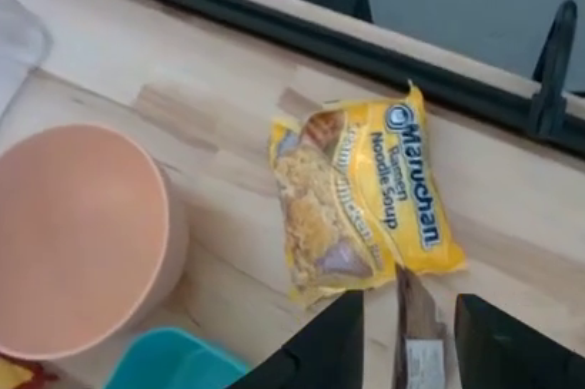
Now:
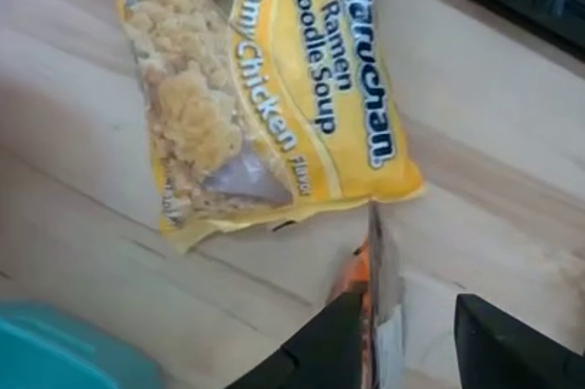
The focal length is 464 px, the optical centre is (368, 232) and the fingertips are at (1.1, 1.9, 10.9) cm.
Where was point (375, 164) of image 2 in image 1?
[426, 247]
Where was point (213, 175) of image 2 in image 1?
[321, 258]
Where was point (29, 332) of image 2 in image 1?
[220, 352]
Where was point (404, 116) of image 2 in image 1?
[453, 213]
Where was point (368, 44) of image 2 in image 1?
[419, 170]
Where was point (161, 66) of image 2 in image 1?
[292, 193]
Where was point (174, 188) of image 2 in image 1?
[299, 267]
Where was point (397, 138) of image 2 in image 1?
[442, 229]
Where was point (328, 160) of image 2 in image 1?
[393, 245]
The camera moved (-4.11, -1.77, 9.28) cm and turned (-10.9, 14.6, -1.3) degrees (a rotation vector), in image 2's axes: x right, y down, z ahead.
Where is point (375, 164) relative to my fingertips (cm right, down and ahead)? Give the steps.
Match in image 1: (426, 247)
Lens distortion: small
With the camera's turn undone = (426, 247) rotated by (10.9, -14.6, 1.3) degrees = (307, 158)
Shift in x = 307 − 375 = -68 px
Pixels from centre = 307 − 368 = -61 px
Depth = (focal length × move right − pixels from centre × move ahead) ÷ shift = (464 × (-4.11) − (-61) × 9.28) ÷ (-68) = (-1907.04 − (-566.08)) ÷ (-68) = -1340.96 ÷ (-68) = 19.7 cm
Right of the camera = (x − centre x) × depth ÷ focal length = (375 − 368) × 19.7 ÷ 464 = 0.3 cm
Down from the camera = (y − centre y) × depth ÷ focal length = (164 − 232) × 19.7 ÷ 464 = -2.9 cm
From the fingertips = (right, down, depth) − fingertips = (0.3, -2.9, 19.7) − (1.1, 1.9, 10.9) = (-0.8, -4.8, 8.8) cm
Is that point where the fingertips would close? no
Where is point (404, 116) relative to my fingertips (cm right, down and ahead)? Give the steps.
Match in image 1: (453, 213)
Lens distortion: small
With the camera's turn undone = (453, 213) rotated by (10.9, -14.6, 1.3) degrees = (336, 124)
Shift in x = 336 − 404 = -68 px
Pixels from centre = 336 − 368 = -32 px
Depth = (focal length × move right − pixels from centre × move ahead) ÷ shift = (464 × (-4.11) − (-32) × 9.28) ÷ (-68) = (-1907.04 − (-296.96)) ÷ (-68) = -1610.08 ÷ (-68) = 23.7 cm
Right of the camera = (x − centre x) × depth ÷ focal length = (404 − 368) × 23.7 ÷ 464 = 1.8 cm
Down from the camera = (y − centre y) × depth ÷ focal length = (116 − 232) × 23.7 ÷ 464 = -5.9 cm
From the fingertips = (right, down, depth) − fingertips = (1.8, -5.9, 23.7) − (1.1, 1.9, 10.9) = (0.7, -7.8, 12.8) cm
Is that point where the fingertips would close? no
